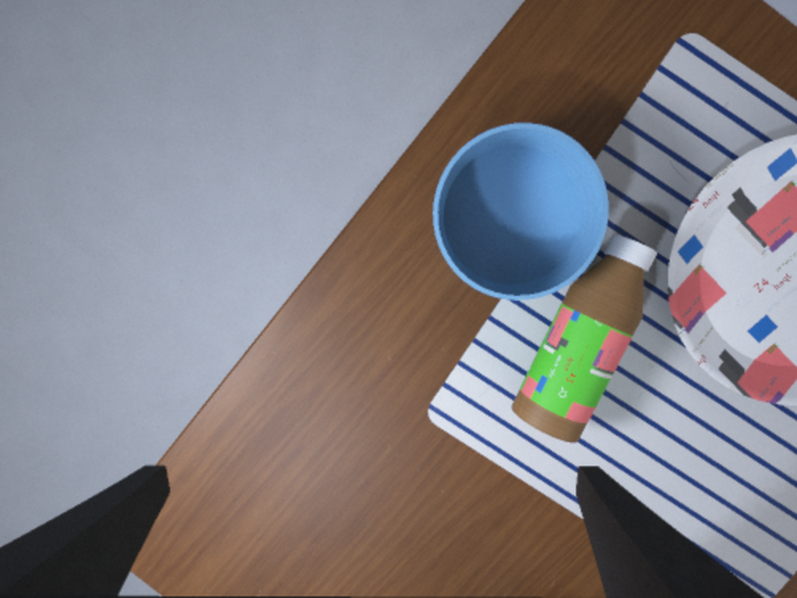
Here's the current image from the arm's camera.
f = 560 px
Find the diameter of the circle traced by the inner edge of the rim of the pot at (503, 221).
10 centimeters

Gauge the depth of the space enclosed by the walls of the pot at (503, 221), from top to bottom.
6 centimeters

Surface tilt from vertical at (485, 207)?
90 deg

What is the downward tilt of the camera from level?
81 deg

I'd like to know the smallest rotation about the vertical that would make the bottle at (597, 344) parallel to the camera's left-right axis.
67 deg

